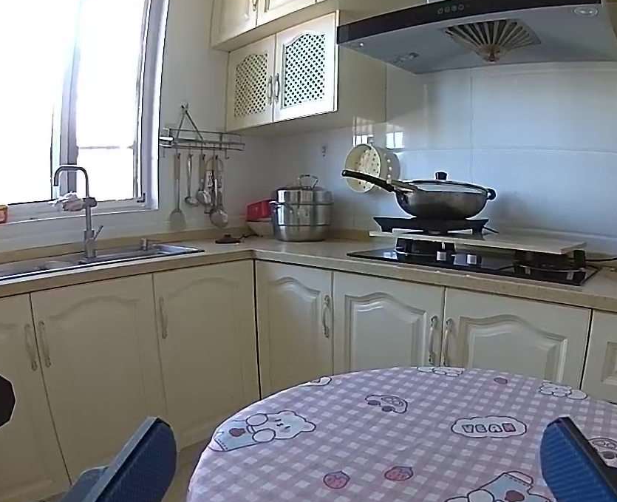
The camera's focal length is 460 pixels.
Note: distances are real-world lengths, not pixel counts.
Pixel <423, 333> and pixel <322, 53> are 4 ft apart.
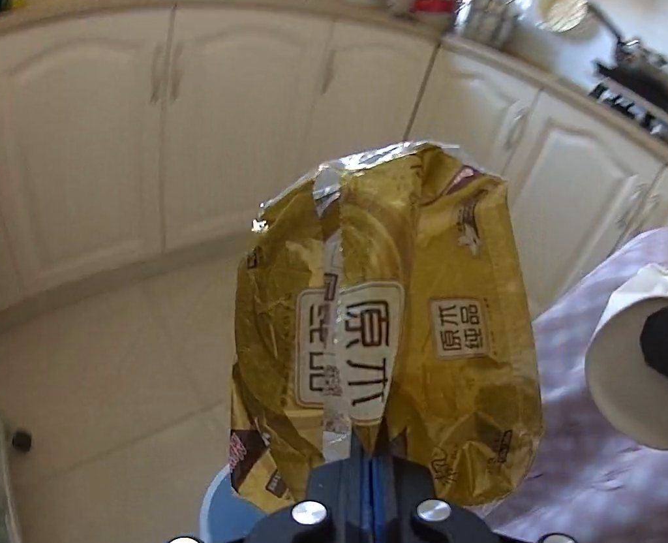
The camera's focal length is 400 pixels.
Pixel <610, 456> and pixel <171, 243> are 4 ft apart.
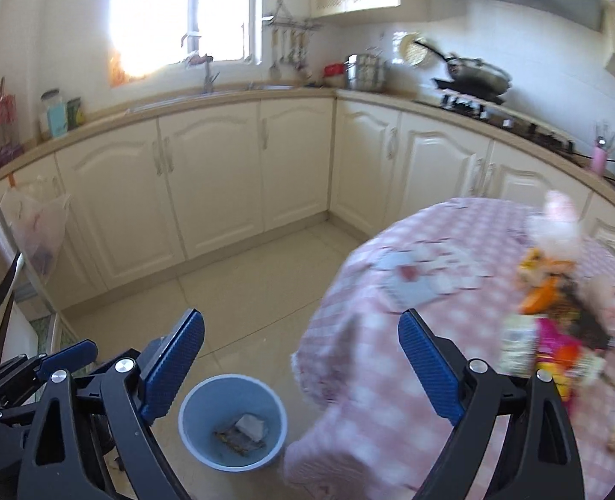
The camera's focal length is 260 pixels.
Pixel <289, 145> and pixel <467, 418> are 4 ft apart.
